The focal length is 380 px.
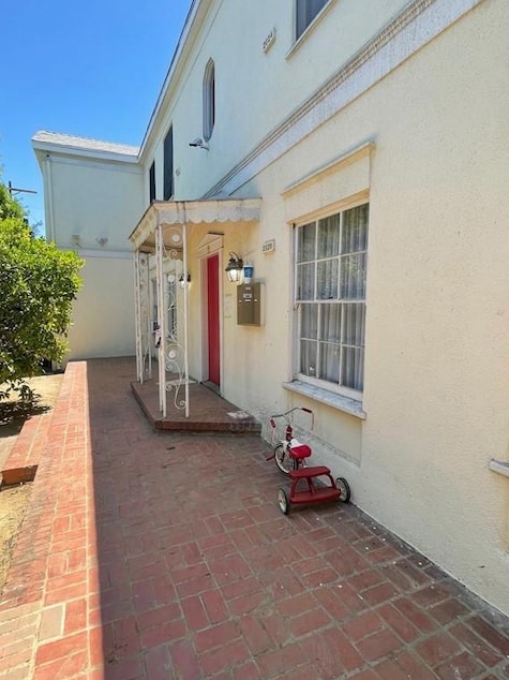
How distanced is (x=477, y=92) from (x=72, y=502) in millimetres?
4667

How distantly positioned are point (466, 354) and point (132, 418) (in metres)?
5.44

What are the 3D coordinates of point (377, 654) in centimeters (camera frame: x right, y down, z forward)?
(68, 174, 204)

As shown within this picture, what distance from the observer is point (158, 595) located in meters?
2.47

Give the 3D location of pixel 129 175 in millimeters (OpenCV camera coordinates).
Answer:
(-4691, -6116, 14112)

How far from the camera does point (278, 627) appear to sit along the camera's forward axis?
2.21 metres

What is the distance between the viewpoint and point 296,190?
4.42 m

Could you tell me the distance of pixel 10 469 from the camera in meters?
4.56

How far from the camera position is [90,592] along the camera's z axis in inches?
97.9

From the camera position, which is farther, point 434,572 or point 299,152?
point 299,152

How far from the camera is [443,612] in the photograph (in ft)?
7.67

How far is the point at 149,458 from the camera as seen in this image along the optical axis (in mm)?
4788

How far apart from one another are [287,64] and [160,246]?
2.77m

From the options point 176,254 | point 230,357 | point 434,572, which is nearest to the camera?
point 434,572

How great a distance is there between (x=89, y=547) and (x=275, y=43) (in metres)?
5.96

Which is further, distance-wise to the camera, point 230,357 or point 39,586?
point 230,357

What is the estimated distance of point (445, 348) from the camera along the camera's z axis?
267 cm

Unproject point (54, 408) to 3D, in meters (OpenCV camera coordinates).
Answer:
(-3.99, 1.36, 7.38)

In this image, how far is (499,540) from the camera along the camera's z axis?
2.35 metres

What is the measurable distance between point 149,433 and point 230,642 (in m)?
3.89

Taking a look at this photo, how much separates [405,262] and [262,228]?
2738 mm

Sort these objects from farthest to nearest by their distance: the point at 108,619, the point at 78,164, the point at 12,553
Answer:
1. the point at 78,164
2. the point at 12,553
3. the point at 108,619

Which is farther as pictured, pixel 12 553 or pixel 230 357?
pixel 230 357
